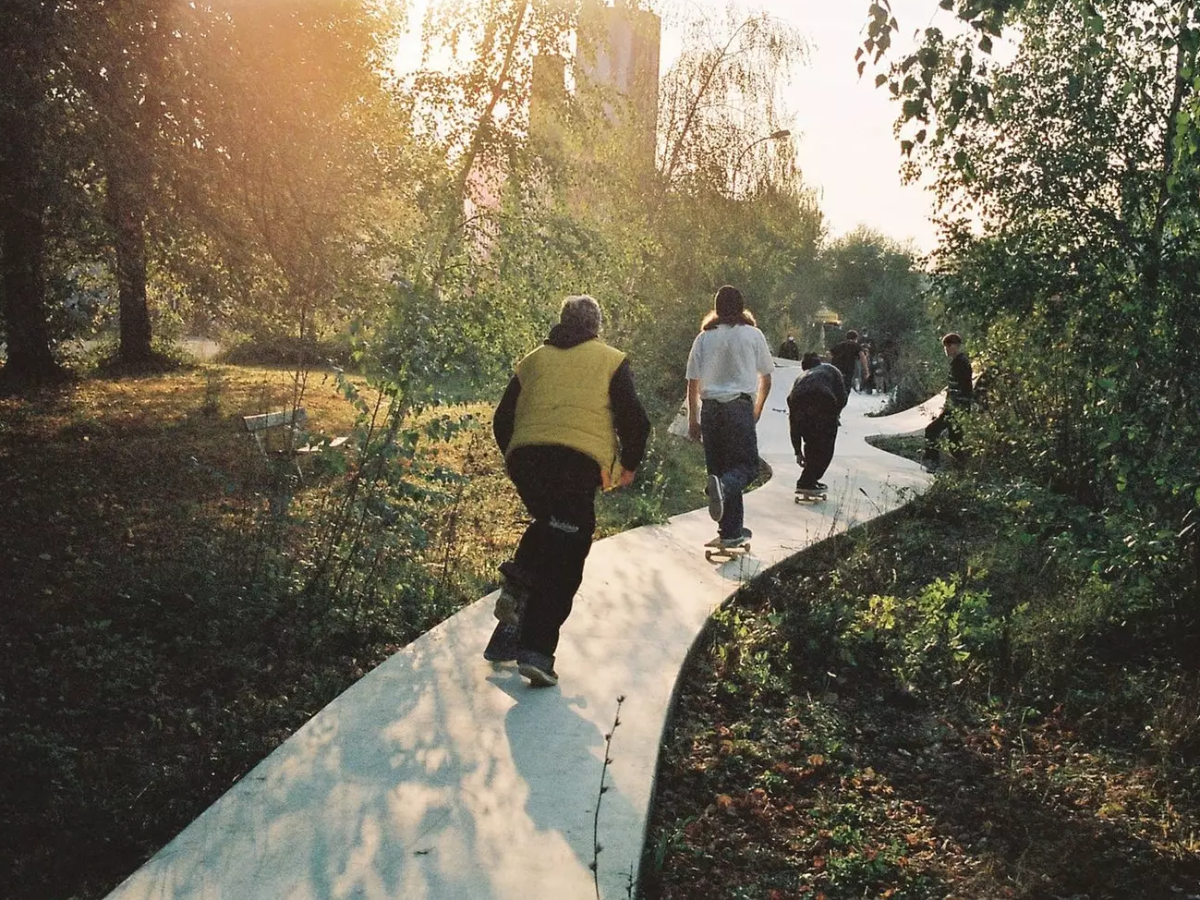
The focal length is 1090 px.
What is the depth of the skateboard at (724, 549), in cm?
880.5
